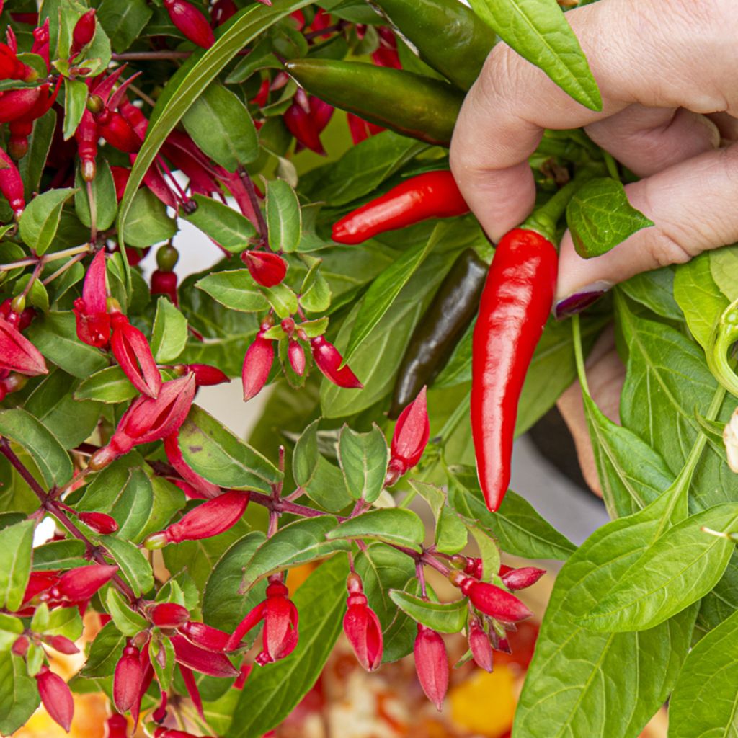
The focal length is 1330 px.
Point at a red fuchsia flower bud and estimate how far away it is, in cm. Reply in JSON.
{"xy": [148, 421], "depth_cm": 24.8}
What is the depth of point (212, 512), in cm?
25.5
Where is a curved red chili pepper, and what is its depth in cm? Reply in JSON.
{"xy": [507, 349], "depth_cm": 29.0}
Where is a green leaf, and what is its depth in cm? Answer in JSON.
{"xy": [390, 287], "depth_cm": 29.7}
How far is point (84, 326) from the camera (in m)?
0.256
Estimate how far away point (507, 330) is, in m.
0.291
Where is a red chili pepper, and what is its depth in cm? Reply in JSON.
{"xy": [403, 207], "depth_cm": 30.5}
